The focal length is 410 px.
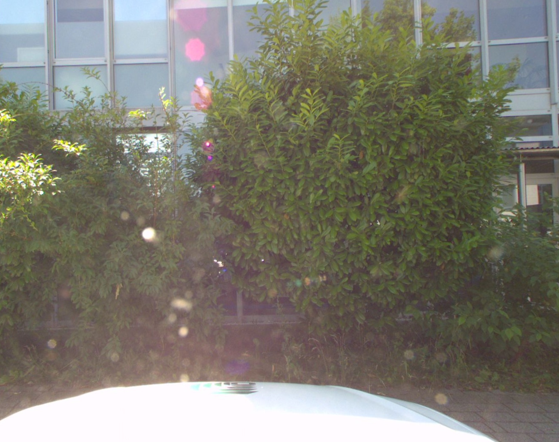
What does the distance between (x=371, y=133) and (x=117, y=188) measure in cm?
241

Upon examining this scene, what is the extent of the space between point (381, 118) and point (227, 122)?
4.88ft

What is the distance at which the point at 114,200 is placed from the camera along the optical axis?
396 centimetres

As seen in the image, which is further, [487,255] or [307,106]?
[487,255]

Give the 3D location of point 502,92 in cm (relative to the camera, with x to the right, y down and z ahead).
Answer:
(214, -124, 444)

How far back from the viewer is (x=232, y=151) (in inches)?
159

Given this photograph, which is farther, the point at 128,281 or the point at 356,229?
the point at 356,229

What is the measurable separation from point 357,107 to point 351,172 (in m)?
0.60

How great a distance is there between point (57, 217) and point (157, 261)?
99cm

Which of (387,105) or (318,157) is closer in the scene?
(318,157)

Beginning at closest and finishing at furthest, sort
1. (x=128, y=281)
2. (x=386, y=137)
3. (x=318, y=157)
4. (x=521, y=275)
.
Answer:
(x=128, y=281) < (x=318, y=157) < (x=386, y=137) < (x=521, y=275)

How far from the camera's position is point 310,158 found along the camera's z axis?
12.6 ft

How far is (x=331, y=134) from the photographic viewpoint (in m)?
3.98

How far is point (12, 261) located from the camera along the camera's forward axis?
3.66 m

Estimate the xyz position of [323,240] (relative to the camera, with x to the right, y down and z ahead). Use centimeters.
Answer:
(39, 18, 392)

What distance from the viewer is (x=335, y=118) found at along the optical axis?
168 inches

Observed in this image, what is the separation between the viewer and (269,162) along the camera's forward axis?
3775 mm

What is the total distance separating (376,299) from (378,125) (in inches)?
65.5

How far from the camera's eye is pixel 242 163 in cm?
396

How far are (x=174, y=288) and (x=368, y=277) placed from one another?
1.97 m

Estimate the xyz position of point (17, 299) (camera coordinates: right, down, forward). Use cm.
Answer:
(-263, 77, 376)

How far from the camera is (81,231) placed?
160 inches

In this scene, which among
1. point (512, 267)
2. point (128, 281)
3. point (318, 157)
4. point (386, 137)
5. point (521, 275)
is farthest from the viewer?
point (521, 275)
